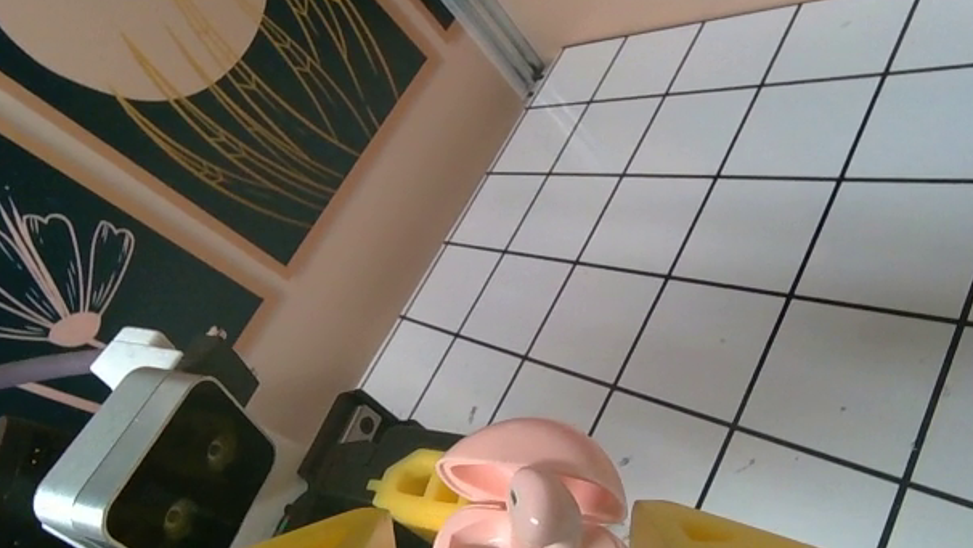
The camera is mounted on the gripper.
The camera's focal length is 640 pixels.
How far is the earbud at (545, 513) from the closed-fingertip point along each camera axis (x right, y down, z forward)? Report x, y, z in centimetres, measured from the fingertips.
(0.8, 0.8, 3.5)
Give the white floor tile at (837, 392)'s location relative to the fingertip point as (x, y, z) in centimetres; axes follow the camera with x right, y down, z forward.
(20.5, 1.9, 28.8)
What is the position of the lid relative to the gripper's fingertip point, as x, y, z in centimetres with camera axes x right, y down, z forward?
(-0.6, 0.3, 5.4)
